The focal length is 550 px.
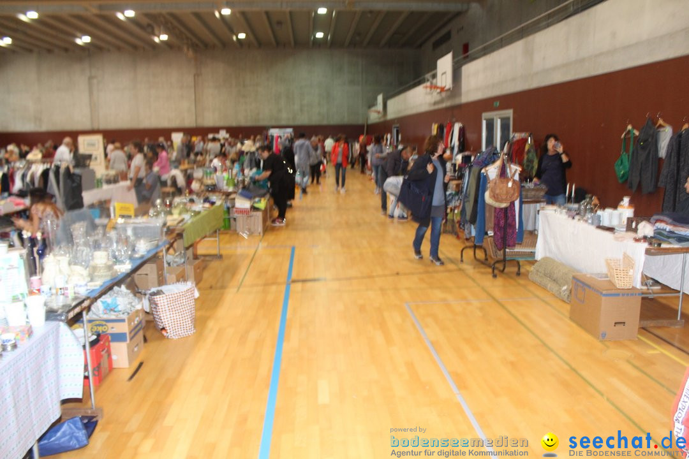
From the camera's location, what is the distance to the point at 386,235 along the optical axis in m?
8.98

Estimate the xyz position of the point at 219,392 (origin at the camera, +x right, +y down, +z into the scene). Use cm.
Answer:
(-84, 109, 366)

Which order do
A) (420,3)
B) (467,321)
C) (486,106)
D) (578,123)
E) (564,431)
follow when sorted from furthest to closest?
(420,3), (486,106), (578,123), (467,321), (564,431)

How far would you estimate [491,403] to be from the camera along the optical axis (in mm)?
3445

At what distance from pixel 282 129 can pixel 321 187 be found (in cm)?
904

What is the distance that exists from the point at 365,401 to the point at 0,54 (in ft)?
91.4

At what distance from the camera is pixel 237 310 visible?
5.33 m

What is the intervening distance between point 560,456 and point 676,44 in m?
4.80

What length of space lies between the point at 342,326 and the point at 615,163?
164 inches

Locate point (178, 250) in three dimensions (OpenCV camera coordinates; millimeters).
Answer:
(-1960, 252, 6477)

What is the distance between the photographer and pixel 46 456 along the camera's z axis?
2.95m

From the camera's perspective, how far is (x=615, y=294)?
4.37 m

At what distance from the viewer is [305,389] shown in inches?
145

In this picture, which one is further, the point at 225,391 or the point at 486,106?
the point at 486,106

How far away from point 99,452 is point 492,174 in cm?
478

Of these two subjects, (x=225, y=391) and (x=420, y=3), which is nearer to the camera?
(x=225, y=391)

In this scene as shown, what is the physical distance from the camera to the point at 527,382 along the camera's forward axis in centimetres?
373

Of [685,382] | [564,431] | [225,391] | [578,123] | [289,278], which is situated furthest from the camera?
[578,123]

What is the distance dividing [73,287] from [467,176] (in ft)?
15.9

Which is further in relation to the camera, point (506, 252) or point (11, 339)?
point (506, 252)

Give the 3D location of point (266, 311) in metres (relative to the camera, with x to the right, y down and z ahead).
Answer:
(-0.75, 0.79, 5.30)

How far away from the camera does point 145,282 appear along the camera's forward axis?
5.04 metres

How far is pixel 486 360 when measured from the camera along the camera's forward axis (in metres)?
4.10
